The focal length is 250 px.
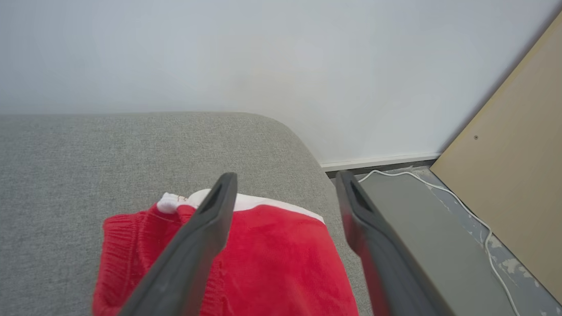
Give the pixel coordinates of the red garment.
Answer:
(274, 271)

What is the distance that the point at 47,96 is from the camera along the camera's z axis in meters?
0.368

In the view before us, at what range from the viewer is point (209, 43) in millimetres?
411

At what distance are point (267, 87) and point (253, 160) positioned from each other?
238 millimetres

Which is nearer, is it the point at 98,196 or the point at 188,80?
the point at 98,196

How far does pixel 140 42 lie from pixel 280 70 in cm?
22.9

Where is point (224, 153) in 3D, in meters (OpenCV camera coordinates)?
(-0.067, -0.006, 0.301)

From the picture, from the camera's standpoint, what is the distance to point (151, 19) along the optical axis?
0.363m

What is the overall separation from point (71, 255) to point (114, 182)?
0.067 meters

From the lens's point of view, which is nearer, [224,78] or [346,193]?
[346,193]

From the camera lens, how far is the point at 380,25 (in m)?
0.501

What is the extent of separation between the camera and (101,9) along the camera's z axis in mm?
335

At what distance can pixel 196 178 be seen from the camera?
250 mm

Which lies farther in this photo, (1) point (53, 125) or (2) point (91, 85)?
(2) point (91, 85)

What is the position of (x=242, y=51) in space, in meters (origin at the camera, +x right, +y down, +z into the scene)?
(-0.065, -0.181, 0.437)

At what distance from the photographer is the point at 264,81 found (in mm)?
487

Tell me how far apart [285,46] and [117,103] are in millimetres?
298

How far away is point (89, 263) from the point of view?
0.158 meters
